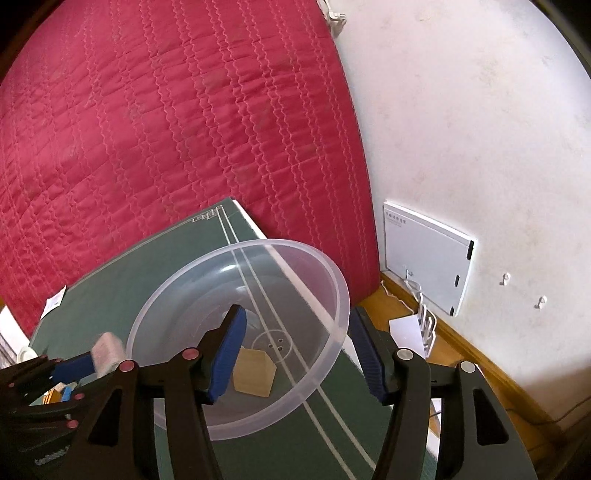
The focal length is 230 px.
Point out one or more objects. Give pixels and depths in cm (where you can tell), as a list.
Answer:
- wooden block (255, 377): 14.7 cm
- adapter (109, 351)
- bowl (288, 244): 25.5 cm
- white wall panel (425, 255): 71.5 cm

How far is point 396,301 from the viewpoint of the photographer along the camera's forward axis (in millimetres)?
1011

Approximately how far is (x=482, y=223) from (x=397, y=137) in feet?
1.220

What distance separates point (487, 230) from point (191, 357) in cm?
67.4

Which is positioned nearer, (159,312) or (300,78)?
(159,312)

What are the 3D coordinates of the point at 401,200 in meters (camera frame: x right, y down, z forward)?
(0.374, -0.176, 0.737)

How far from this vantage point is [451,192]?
1.715 feet

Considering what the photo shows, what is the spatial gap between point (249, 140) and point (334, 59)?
43.1 cm

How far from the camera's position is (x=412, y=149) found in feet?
1.907

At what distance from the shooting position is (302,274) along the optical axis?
0.820 feet

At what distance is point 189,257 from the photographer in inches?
14.66

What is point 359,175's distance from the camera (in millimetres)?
793

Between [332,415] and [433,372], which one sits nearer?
[433,372]

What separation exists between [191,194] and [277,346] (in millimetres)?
551

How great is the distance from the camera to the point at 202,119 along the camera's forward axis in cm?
51.5

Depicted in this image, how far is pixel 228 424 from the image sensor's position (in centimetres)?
10.0

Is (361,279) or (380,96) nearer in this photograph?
(380,96)

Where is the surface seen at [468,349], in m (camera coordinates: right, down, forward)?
(0.659, 0.382, 0.626)
